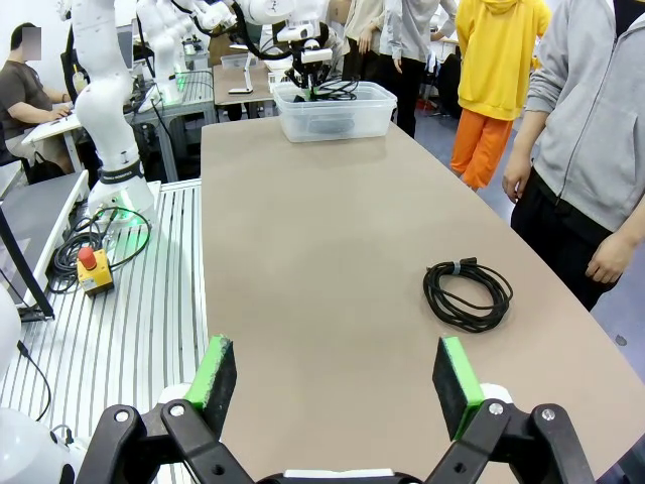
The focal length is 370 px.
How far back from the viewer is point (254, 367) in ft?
1.449

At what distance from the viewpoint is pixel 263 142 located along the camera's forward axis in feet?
3.151

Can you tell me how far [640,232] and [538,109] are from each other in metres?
0.449

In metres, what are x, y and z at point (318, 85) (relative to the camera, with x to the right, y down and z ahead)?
(-0.015, -0.464, 0.963)

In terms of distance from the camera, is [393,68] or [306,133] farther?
[393,68]

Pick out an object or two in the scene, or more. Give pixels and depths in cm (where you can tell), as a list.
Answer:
- bin (333,111): 90.2 cm
- cable (467,292)

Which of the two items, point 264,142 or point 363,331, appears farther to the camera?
point 264,142

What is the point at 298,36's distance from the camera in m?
0.786

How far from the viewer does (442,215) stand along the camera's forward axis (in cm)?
70.7

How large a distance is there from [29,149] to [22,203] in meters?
1.091

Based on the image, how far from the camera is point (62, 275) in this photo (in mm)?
740

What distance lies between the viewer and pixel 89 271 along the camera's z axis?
0.679 metres

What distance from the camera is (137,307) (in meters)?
0.694

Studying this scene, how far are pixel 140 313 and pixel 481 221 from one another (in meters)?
0.722

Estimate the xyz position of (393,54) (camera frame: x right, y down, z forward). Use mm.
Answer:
(388, -1094, 1836)

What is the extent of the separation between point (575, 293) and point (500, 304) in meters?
0.536

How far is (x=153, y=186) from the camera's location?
41.27 inches

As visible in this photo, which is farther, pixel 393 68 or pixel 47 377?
pixel 393 68
